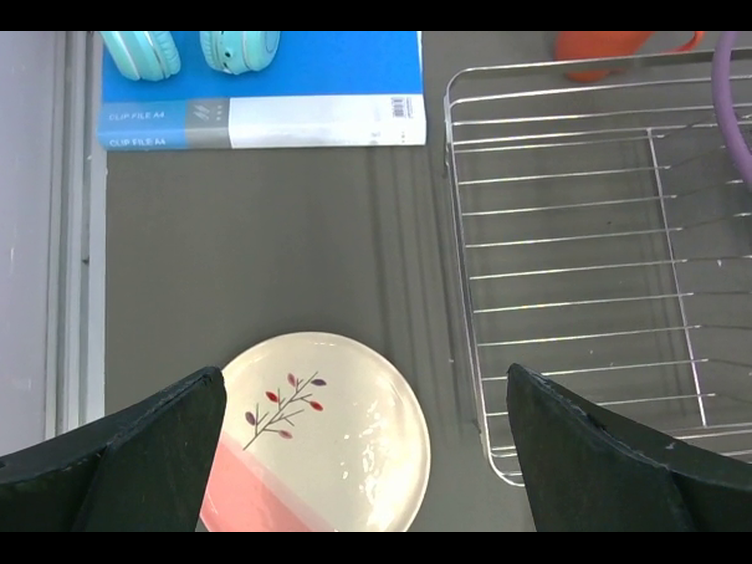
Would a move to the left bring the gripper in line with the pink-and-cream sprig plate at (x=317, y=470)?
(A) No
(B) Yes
B

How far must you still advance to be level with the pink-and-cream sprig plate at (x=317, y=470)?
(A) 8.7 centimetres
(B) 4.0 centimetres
A

